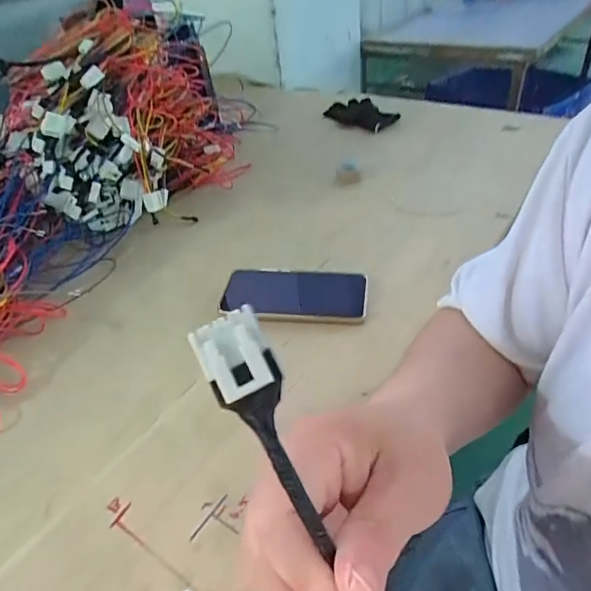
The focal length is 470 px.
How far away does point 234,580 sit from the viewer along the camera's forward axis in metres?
0.32

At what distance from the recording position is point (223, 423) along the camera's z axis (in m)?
0.41

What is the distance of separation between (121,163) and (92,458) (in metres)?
0.41

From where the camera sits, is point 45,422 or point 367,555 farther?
point 45,422

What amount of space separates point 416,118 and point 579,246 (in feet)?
2.51

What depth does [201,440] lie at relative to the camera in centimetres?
40.4

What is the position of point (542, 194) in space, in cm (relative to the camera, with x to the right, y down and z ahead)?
(13.7, -5.6, 26.4)

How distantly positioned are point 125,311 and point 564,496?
0.46 m

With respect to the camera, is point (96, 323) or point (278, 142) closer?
point (96, 323)

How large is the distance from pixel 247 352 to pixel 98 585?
0.959 ft

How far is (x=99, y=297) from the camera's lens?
0.57 metres

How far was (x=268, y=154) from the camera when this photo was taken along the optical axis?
86.7 centimetres

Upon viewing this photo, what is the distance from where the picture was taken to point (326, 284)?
0.54m

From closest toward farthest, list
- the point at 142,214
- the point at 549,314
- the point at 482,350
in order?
the point at 549,314
the point at 482,350
the point at 142,214

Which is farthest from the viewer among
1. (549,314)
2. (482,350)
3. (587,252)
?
(482,350)

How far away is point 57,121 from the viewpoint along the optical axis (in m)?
0.58

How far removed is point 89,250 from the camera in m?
0.66

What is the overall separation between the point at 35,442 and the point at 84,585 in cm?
14.3

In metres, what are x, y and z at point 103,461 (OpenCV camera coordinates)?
(-0.162, 0.140, 0.401)

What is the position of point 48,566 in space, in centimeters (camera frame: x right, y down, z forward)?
(-17.8, 19.5, 34.2)

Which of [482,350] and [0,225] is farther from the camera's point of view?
[0,225]

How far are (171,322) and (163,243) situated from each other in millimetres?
162

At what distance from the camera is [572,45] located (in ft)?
6.54
